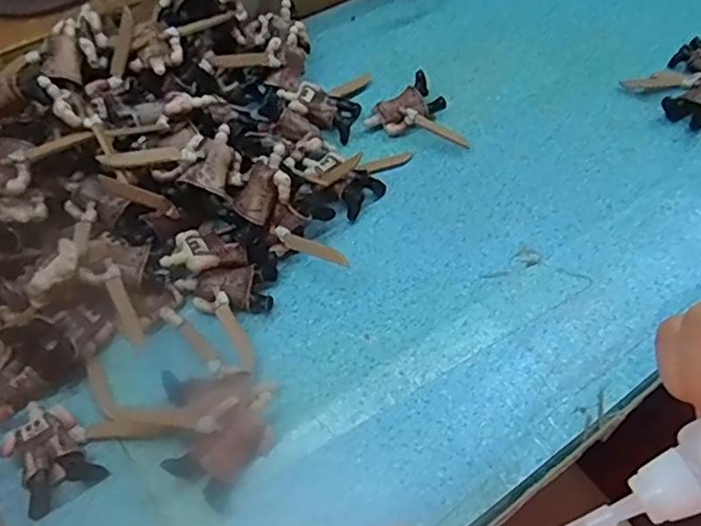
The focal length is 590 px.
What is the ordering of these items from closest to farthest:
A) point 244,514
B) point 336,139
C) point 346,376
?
point 244,514, point 346,376, point 336,139

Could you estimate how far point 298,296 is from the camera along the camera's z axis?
1.246 feet

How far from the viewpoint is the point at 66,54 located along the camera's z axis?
1.338 ft

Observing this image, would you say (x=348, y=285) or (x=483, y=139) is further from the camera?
(x=483, y=139)

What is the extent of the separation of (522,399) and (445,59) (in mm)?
308

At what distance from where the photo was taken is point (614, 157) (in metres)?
0.437

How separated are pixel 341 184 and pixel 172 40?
0.152 m

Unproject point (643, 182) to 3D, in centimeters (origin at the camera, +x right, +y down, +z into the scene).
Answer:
(21.6, -5.9, 42.2)

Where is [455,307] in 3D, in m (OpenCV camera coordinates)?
(0.067, 0.028, 0.370)

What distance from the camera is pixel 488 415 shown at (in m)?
0.329

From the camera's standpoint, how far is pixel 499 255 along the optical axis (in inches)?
15.40

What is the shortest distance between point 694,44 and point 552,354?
325 mm

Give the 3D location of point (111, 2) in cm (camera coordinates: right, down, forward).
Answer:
(-17.5, -19.2, 46.8)

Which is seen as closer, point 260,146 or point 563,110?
point 260,146

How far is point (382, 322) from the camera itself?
1.200 ft

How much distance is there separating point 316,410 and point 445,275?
122 mm

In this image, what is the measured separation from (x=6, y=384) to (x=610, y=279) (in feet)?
1.201

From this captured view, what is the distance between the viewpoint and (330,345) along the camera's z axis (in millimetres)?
359

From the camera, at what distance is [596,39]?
519 millimetres

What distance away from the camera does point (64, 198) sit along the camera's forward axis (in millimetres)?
396

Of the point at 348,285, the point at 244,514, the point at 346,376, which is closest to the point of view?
the point at 244,514

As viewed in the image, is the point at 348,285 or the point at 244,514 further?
the point at 348,285

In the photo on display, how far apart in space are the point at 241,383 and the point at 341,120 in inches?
8.45
